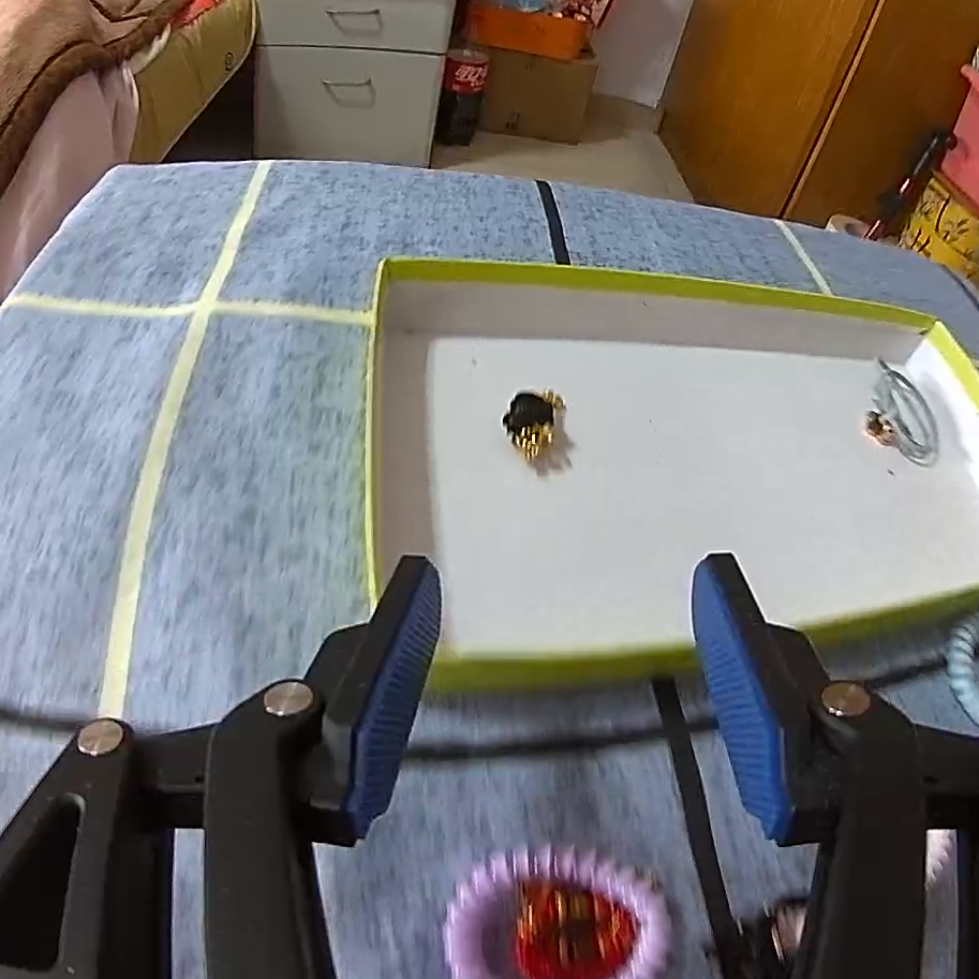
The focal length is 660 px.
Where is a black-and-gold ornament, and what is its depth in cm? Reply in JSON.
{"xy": [536, 423], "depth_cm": 22.0}
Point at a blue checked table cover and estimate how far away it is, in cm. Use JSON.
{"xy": [38, 479], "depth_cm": 16.5}
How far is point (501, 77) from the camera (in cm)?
140.4
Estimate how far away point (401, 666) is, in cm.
9.1
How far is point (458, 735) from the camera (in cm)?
15.5
